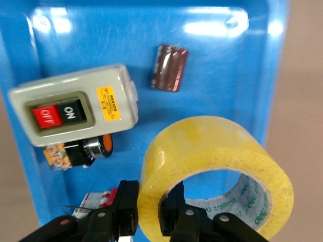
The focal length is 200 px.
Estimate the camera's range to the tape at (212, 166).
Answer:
11.1 centimetres.
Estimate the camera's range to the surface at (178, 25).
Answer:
19.6 centimetres.
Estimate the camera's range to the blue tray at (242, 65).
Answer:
20.9 centimetres.
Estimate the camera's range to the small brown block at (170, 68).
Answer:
18.7 centimetres.
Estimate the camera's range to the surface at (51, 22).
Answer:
19.0 centimetres.
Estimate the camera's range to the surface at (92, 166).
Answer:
24.6 centimetres.
